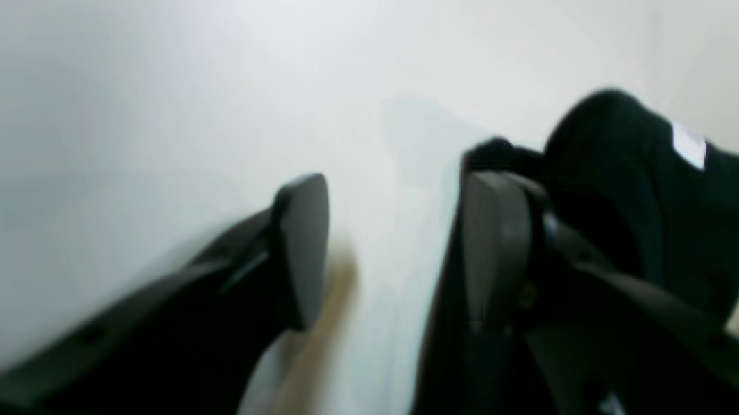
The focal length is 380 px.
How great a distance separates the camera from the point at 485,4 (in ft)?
0.619

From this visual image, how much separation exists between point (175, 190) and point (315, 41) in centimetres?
7.9

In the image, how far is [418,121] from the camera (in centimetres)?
18.1

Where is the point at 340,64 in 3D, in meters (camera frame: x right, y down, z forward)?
(-0.012, -0.060, 0.162)

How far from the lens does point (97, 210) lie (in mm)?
133

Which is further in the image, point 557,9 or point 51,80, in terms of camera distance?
point 557,9

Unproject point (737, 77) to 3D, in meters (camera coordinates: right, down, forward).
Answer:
(0.357, -0.126, 0.335)

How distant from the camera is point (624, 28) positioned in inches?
9.55

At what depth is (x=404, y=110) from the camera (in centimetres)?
17.7

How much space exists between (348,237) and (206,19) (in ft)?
0.325

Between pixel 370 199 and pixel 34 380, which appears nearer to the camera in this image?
pixel 34 380

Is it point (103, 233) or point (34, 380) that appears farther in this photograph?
point (103, 233)

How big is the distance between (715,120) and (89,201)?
0.465m

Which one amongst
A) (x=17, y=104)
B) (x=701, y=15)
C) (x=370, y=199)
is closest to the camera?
(x=17, y=104)

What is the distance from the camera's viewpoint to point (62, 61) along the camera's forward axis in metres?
0.125

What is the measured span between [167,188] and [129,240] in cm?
2.2

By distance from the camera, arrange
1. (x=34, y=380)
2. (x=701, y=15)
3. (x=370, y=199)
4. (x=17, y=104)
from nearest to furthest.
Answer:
(x=34, y=380)
(x=17, y=104)
(x=370, y=199)
(x=701, y=15)

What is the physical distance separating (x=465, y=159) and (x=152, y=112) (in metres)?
0.138

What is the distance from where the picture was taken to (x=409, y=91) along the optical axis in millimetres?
177

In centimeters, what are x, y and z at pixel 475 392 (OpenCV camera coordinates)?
(5.6, 9.7, 19.0)

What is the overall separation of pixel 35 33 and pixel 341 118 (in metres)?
0.099

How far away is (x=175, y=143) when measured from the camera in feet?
0.459

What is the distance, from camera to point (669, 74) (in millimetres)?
276
